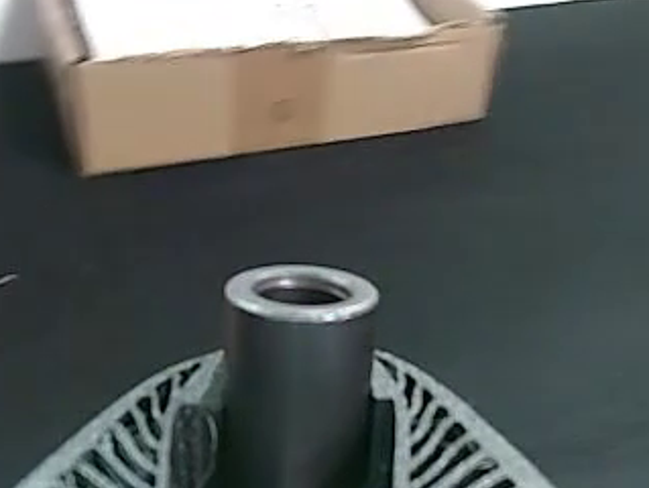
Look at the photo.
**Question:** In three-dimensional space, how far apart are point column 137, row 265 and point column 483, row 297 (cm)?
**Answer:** 12.7 cm

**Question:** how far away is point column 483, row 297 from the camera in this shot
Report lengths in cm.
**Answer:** 33.8 cm

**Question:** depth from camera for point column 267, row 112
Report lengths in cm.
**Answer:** 39.1 cm

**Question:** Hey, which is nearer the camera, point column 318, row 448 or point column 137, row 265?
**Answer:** point column 318, row 448

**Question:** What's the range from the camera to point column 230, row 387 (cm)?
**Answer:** 12.3 cm

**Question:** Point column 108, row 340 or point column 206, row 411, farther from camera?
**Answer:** point column 108, row 340

